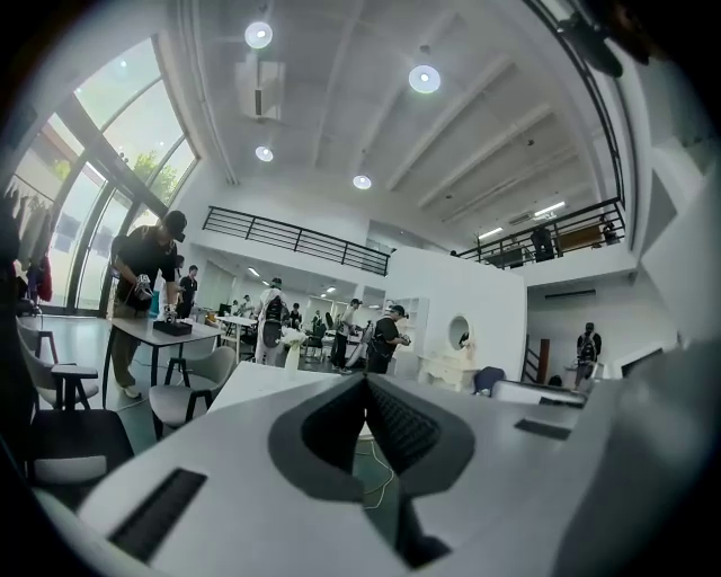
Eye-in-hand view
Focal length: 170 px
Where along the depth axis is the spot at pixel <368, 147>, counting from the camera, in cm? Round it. 392 cm
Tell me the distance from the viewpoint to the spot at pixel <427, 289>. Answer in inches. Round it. 136 in
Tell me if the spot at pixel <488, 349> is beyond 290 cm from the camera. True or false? False
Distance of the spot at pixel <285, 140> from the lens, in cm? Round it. 388 cm
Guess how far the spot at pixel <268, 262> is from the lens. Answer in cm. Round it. 444 cm
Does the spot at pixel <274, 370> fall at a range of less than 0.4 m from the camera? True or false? False
